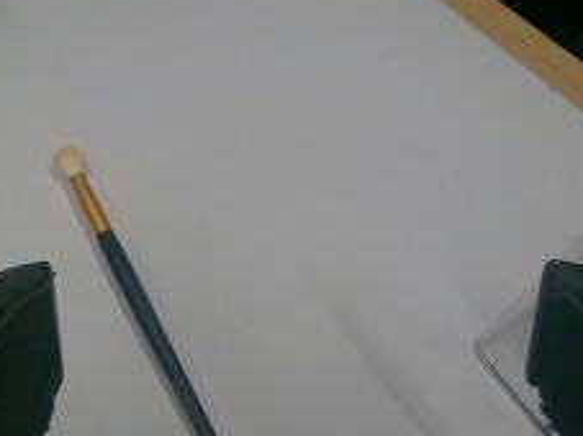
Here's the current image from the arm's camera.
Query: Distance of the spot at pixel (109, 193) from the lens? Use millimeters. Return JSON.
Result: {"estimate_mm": 252}
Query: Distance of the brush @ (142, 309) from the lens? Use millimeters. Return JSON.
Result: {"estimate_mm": 212}
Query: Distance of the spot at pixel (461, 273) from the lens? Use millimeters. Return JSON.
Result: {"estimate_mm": 272}
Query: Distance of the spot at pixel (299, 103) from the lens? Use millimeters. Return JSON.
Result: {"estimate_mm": 329}
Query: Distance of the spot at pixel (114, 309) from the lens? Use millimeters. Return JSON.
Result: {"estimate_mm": 215}
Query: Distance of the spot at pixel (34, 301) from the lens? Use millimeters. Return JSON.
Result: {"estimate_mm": 79}
